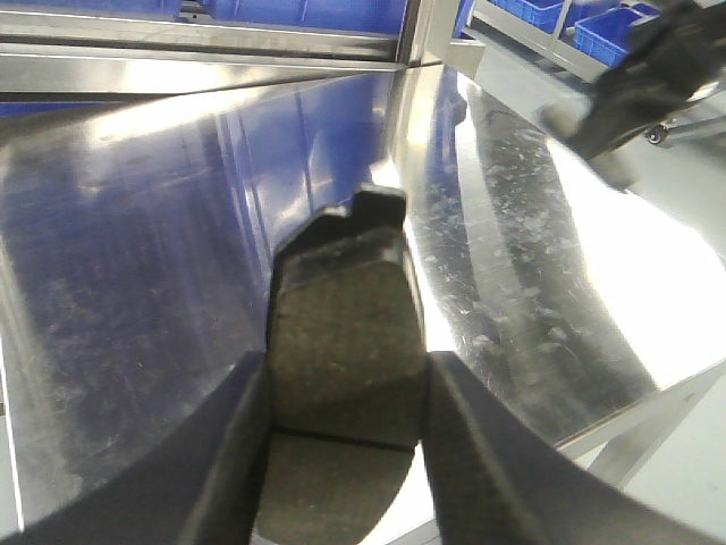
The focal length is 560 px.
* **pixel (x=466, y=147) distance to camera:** 66.1 centimeters
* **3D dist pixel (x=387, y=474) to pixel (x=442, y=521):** 2.3 centimeters
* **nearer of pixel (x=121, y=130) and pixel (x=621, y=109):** pixel (x=621, y=109)
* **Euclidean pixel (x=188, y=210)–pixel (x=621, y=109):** 35.1 centimeters
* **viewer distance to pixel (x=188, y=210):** 49.8 centimeters
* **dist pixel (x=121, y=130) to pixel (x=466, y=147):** 38.4 centimeters
